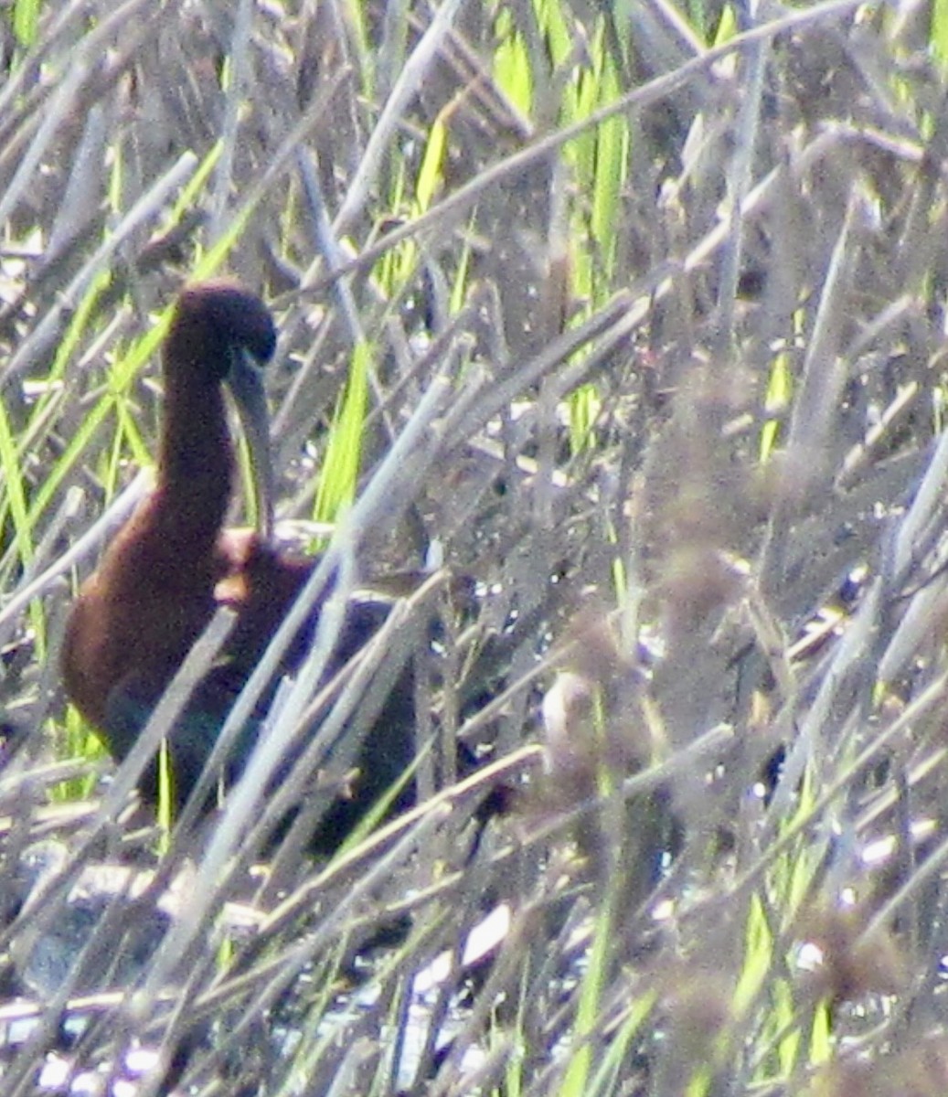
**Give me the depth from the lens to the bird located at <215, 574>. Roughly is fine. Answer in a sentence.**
That's 8 feet.

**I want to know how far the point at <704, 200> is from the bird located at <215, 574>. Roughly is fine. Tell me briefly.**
Around 2 feet, point to point.

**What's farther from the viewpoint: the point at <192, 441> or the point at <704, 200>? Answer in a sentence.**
The point at <192, 441> is more distant.

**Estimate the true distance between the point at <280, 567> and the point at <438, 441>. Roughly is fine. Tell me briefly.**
Close to 2 feet.

